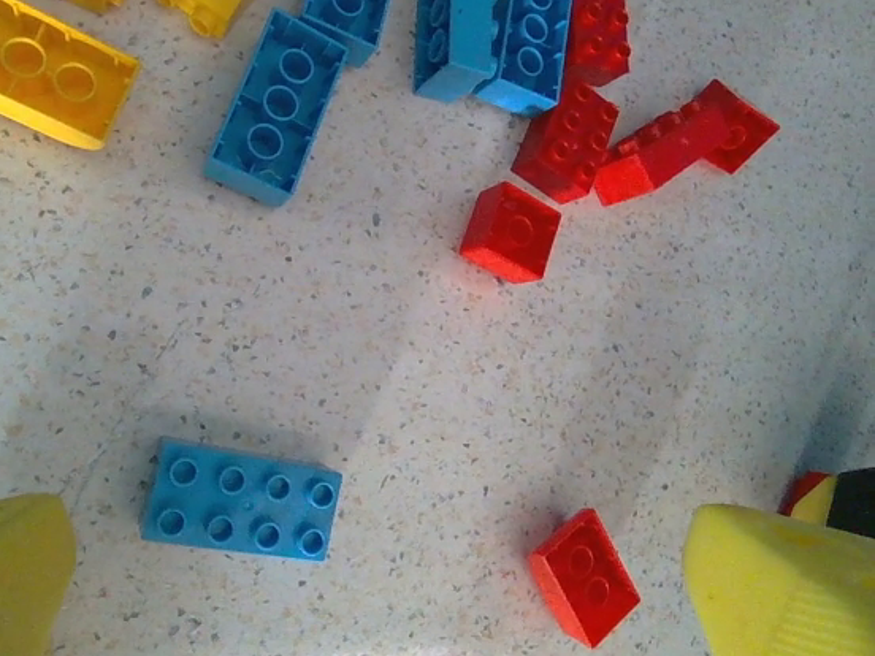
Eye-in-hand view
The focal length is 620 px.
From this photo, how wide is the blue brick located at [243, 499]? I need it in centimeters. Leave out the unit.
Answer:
3.2
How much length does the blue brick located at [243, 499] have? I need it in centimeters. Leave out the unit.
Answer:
6.3
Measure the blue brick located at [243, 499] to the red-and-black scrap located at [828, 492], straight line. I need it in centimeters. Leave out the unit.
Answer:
27.1
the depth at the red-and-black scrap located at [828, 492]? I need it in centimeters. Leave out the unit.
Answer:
28.7
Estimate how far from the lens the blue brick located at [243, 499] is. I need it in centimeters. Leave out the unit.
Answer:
20.8
